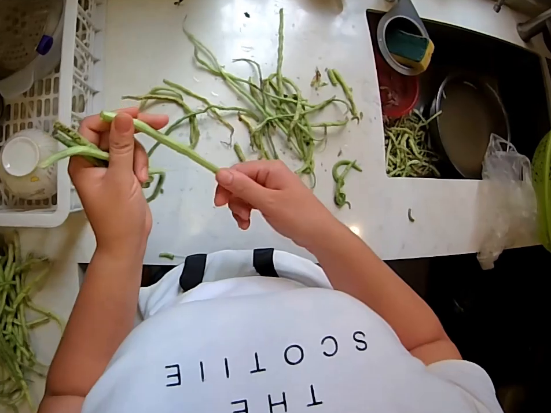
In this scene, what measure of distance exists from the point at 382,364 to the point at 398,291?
16.1 centimetres

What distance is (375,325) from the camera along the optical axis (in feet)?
0.898

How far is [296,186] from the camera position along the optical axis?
359 millimetres

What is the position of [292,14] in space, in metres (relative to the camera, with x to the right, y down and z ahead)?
(0.052, -0.347, 0.588)

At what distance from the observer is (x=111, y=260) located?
0.290 meters

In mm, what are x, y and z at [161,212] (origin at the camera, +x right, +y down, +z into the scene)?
(-191, 10, 576)

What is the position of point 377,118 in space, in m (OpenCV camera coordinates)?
(0.193, -0.156, 0.622)

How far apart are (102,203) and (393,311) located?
12.81 inches

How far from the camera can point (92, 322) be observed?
0.299 m

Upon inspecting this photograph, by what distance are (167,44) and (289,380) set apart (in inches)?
22.19

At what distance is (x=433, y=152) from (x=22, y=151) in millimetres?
899

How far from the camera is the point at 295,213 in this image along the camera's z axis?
0.354 meters

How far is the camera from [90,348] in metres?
0.297

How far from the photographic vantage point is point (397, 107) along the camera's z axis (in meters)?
0.863

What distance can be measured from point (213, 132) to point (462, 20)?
0.601m

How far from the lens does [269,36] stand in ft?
1.920

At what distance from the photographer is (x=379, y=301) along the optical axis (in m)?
0.378

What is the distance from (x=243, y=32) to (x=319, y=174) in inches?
11.08
